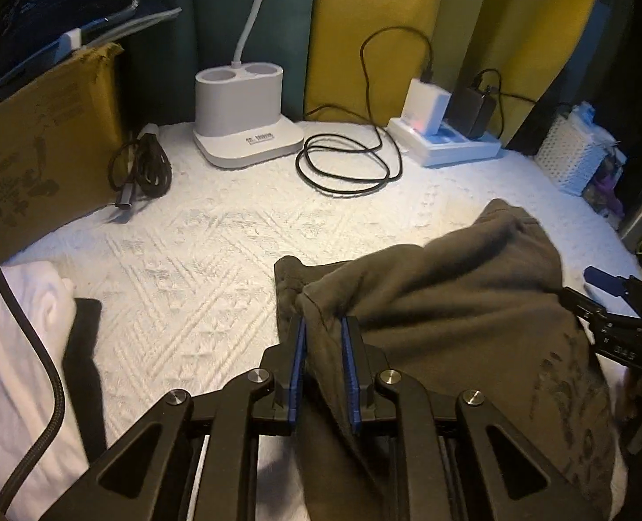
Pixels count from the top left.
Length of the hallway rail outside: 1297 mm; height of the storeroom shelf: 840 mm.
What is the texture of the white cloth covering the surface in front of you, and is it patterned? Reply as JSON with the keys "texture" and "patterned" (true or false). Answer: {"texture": "raised, quilted-looking", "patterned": true}
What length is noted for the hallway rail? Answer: 1297 mm
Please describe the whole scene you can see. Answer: Two black gripper jaws with blue edges reach over a crumpled olive-brown garment on a white cloth-covered surface. Behind it are a white lamp-like base, a looped black cable and a white power strip with adapters plugged in. A cardboard box and a bundled cord are on the left, another black gripper pokes in from the right, and yellow and teal material hangs at the back.
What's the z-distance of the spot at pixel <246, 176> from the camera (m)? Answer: 0.216m
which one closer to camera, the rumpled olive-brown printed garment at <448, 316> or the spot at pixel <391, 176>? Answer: The rumpled olive-brown printed garment at <448, 316>
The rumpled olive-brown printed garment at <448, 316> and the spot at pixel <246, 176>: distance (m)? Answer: 0.187m
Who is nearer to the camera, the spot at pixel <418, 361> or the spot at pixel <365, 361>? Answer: The spot at pixel <365, 361>
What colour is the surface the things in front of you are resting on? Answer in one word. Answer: White
